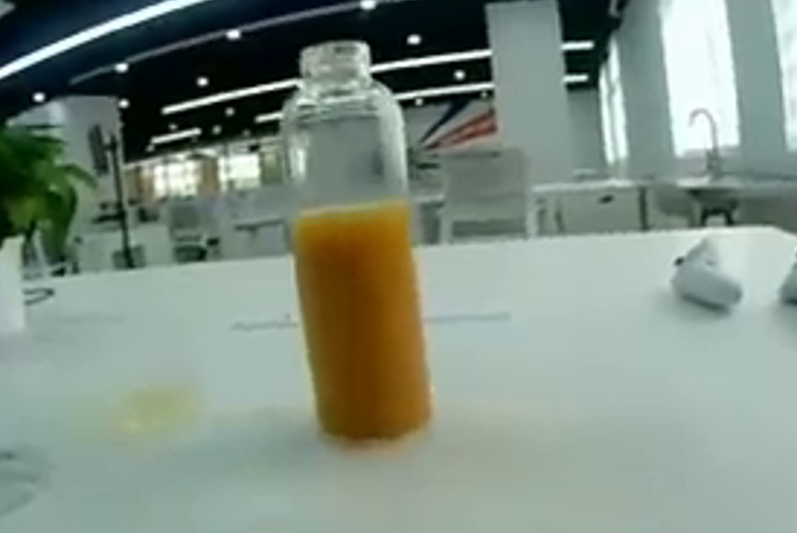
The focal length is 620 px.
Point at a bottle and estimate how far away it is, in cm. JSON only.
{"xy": [341, 120], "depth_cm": 29.4}
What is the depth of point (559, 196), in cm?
317.1
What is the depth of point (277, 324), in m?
0.62
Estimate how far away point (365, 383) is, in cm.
31.5
